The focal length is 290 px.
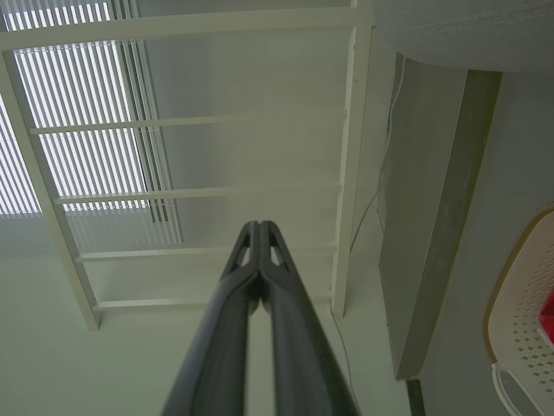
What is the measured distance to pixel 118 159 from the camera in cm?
97.4

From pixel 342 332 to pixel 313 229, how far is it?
37.8 cm

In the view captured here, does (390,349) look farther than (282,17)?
Yes

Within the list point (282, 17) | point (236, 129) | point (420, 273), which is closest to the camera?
point (282, 17)

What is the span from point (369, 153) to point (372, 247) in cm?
34.8

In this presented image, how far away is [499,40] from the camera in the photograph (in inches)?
8.40

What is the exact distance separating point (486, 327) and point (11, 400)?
1391 mm

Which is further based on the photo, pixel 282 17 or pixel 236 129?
pixel 236 129

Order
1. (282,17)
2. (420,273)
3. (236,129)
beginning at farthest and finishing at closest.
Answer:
(236,129)
(420,273)
(282,17)

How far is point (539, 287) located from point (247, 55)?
89.5 centimetres

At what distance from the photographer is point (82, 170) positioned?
0.973m

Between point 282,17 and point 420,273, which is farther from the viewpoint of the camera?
point 420,273

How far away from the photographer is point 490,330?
468mm

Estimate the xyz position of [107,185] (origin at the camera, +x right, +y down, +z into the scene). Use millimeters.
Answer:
(-637, -86, 1008)

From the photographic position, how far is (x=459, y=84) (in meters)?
0.591

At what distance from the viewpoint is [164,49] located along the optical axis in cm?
86.4

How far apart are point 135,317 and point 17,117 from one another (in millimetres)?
739

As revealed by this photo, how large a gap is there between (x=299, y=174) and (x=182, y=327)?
699mm

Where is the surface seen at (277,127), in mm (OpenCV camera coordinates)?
(2, -278, 988)

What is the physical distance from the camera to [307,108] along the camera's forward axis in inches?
38.00

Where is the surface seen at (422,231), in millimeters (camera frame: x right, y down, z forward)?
(373, 60, 765)

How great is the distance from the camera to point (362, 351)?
971 mm

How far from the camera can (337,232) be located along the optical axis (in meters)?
0.880
